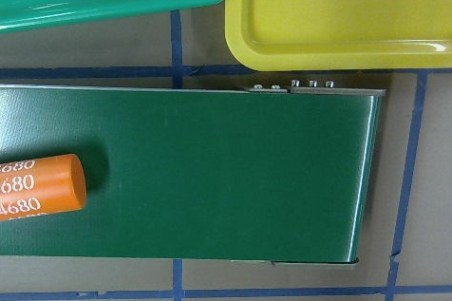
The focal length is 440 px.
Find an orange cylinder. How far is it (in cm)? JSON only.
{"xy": [33, 187], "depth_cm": 35.2}
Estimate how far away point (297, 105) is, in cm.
36.1
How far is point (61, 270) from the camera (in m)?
0.478
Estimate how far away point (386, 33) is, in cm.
41.1
